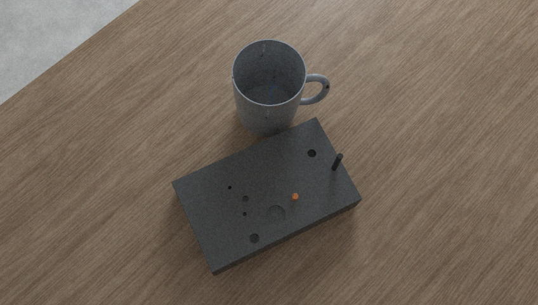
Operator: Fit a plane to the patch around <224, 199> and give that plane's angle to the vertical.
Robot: 90 deg
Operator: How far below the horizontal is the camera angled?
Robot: 70 deg
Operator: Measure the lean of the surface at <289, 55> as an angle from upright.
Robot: 1 deg
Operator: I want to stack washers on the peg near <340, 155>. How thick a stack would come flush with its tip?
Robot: 5 centimeters
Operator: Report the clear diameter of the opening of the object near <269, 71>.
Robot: 9 centimeters
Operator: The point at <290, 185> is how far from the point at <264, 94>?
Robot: 15 centimeters
